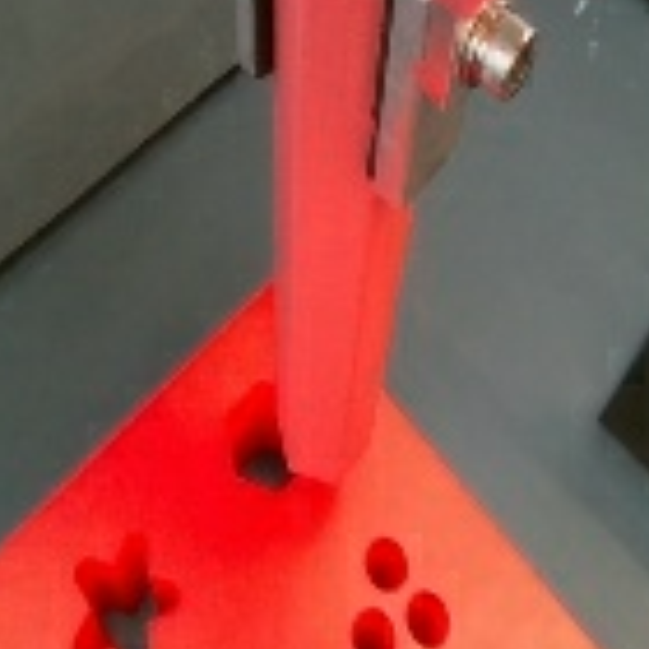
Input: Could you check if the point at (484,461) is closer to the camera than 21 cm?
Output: No
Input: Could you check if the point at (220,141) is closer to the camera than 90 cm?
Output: Yes
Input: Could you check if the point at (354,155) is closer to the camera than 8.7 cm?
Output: No
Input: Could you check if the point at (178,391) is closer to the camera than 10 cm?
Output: No
